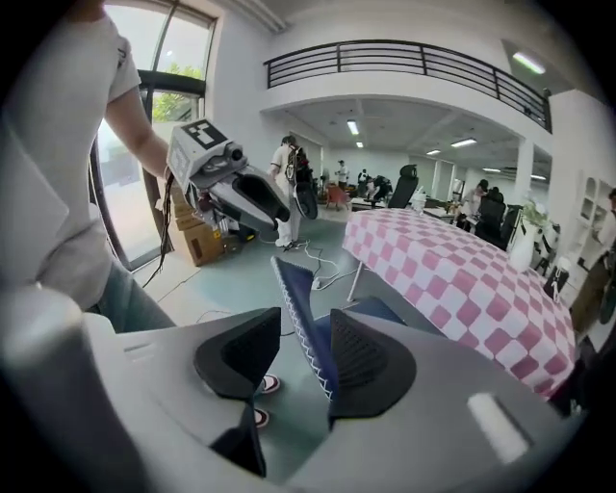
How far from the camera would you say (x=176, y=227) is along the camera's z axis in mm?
1290

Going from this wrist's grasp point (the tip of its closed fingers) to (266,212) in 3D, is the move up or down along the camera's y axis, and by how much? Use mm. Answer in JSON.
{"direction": "up", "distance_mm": 91}

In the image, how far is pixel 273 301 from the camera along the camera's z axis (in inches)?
44.70

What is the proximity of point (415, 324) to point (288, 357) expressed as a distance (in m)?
0.976

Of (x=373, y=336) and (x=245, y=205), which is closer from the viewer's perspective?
(x=373, y=336)

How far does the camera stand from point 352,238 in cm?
91.3

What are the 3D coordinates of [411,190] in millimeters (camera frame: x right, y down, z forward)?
(1112, -541, 1292)

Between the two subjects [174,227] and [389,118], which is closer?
[174,227]

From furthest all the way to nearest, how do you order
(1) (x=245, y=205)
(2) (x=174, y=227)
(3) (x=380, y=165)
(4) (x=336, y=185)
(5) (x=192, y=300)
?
(3) (x=380, y=165) > (4) (x=336, y=185) > (2) (x=174, y=227) > (5) (x=192, y=300) > (1) (x=245, y=205)

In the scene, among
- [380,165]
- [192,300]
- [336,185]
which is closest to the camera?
[192,300]

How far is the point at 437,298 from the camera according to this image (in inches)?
15.62

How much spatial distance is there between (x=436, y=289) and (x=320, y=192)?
5177mm

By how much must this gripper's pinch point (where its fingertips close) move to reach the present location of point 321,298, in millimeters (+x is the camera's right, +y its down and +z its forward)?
(139, 435, 1083)

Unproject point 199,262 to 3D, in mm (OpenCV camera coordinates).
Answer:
(-1291, 257, 1512)

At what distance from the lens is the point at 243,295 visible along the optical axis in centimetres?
117.5

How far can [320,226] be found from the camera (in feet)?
9.464

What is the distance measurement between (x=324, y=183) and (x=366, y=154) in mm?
2461

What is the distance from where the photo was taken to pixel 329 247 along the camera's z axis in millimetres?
2035

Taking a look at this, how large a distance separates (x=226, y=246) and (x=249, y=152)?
203.9cm

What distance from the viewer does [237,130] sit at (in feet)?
7.304

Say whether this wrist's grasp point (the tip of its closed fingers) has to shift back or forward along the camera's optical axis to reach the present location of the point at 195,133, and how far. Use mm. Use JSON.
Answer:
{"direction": "forward", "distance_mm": 40}

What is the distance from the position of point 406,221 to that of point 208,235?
1940mm

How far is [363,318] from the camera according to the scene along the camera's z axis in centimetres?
8.5

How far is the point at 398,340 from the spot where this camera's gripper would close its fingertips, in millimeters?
73

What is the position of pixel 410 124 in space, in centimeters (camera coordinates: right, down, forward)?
(271.2, -304.1, 266.6)

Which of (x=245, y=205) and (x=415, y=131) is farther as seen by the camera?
(x=415, y=131)

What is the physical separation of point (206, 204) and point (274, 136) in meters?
3.847
